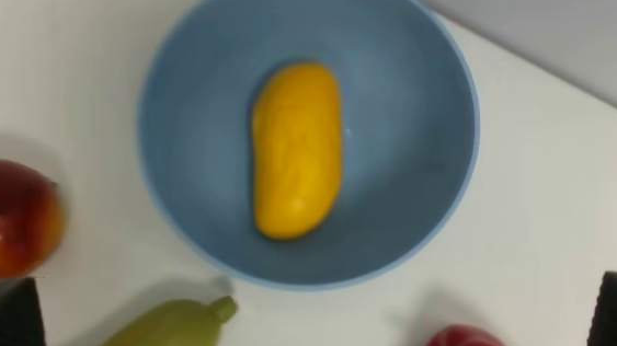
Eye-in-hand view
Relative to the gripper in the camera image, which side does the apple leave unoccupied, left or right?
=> right
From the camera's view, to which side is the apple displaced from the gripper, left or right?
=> left
